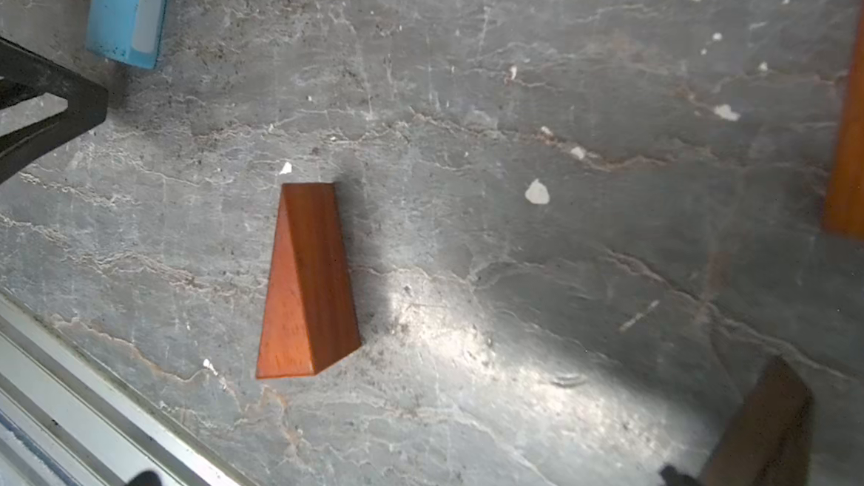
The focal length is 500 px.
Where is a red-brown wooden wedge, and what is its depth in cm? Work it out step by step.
Position in the image: (308, 289)
Opposite edges: (306, 376), (331, 183)
Size in pixels = sqrt((331 - 306)^2 + (376 - 183)^2) = 195 px
Actual size: about 6.4 cm
Distance = focal length * actual size / size in pixels = 500 * 6.4 / 195 = 16.4 cm
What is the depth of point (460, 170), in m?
0.169
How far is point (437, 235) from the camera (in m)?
0.173
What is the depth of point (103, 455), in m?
0.247
